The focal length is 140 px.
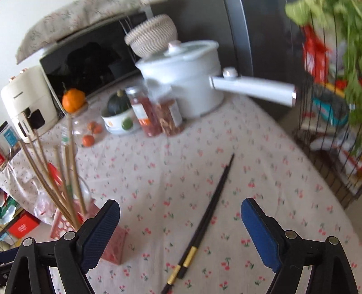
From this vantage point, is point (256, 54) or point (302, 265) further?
point (256, 54)

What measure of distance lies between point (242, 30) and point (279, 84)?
12.32 inches

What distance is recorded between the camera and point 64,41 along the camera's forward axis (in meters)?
0.379

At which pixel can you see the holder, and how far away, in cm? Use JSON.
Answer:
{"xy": [113, 244], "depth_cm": 21.7}

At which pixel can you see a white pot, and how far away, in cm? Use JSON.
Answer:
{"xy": [188, 85], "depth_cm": 38.0}

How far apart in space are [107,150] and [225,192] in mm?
349

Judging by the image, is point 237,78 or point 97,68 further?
point 97,68

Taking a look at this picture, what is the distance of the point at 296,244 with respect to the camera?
59 mm

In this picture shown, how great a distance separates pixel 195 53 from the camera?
0.324 m

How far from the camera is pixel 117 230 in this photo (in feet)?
0.780

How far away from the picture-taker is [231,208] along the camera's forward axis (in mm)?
250

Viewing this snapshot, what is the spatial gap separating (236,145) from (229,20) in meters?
0.465

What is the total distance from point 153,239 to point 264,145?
11.03 inches

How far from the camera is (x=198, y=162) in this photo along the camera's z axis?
34.2 cm

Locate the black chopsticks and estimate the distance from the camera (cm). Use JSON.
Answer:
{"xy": [210, 204], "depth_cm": 26.3}

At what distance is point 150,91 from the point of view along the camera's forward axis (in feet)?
1.225

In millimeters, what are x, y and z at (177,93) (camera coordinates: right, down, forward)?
(-10, -141, 390)

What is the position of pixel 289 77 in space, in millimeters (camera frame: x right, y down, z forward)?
(585, -407, 706)

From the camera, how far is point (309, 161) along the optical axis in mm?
258

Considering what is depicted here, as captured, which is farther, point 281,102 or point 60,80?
point 60,80

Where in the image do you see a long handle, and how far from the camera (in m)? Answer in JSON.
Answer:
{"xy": [253, 89], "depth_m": 0.318}
